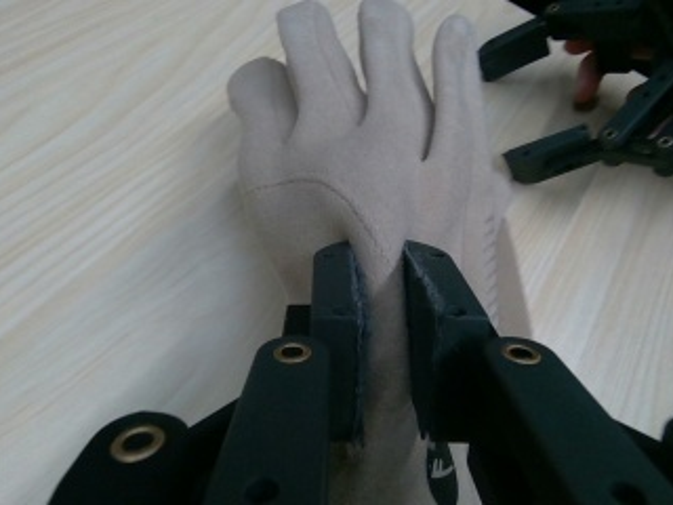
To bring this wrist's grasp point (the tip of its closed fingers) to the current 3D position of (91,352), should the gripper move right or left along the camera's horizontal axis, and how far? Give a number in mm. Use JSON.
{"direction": "left", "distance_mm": 99}

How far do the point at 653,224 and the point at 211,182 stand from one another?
0.238 metres

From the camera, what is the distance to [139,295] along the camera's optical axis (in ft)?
0.587

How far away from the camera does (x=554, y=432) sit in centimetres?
5.3

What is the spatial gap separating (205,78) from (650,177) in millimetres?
265

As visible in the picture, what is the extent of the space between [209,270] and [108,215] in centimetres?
5.0

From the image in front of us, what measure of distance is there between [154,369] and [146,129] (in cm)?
11.8

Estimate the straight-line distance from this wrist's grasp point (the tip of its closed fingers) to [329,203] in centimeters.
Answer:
2.3

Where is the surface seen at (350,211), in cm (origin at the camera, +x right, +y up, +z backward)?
(0.3, 1.0, -10.9)

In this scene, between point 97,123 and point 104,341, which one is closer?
point 104,341

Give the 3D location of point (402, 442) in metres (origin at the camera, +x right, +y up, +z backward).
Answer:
(0.013, -0.037, -0.088)

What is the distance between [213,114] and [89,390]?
0.142 meters

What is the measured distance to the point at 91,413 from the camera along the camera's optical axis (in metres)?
0.155

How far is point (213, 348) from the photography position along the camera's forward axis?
17.4 centimetres

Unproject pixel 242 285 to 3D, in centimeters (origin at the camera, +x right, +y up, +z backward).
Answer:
(-3.9, -1.3, -18.9)

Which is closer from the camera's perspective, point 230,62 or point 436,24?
point 230,62

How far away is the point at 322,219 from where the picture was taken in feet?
0.366

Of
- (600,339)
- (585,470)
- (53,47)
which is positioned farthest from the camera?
(53,47)

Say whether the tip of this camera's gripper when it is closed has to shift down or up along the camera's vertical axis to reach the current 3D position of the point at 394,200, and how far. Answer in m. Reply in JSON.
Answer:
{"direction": "up", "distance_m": 0.020}

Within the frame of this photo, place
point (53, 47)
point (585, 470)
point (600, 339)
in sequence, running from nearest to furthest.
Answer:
1. point (585, 470)
2. point (600, 339)
3. point (53, 47)

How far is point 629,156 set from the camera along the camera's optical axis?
0.205 meters

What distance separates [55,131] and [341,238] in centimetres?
17.3

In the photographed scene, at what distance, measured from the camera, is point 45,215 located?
7.41 inches

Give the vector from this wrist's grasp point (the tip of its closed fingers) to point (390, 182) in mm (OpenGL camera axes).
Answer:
(4, 26, -3)

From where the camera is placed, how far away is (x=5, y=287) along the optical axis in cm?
17.1

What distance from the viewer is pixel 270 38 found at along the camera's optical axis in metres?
0.270
